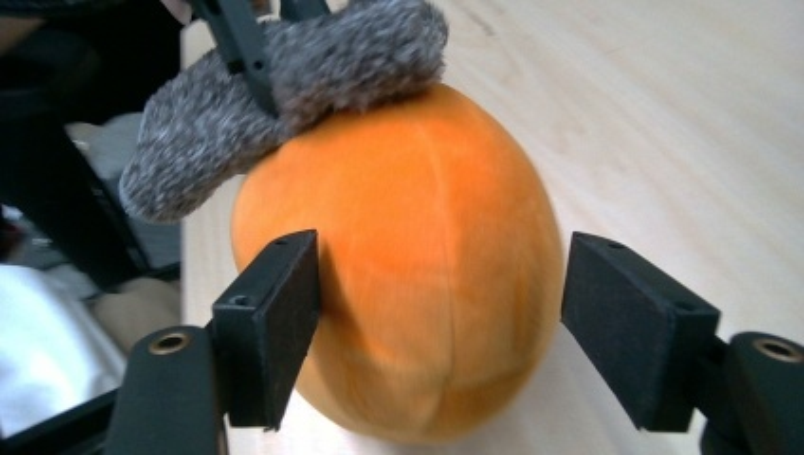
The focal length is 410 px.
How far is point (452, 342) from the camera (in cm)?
10.7
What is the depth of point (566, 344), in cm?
18.3
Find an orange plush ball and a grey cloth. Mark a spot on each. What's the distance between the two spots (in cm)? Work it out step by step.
Orange plush ball: at (408, 177), depth ≈ 11.4 cm
Grey cloth: at (355, 57), depth ≈ 11.5 cm
Gap in the image plane ≈ 3.7 cm
Depth gap = 11.5 - 11.4 = 0.1 cm
Total distance = √(gap in the image plane² + depth gap²) = √(3.7² + 0.1²) = 3.7 cm
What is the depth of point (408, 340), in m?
0.108
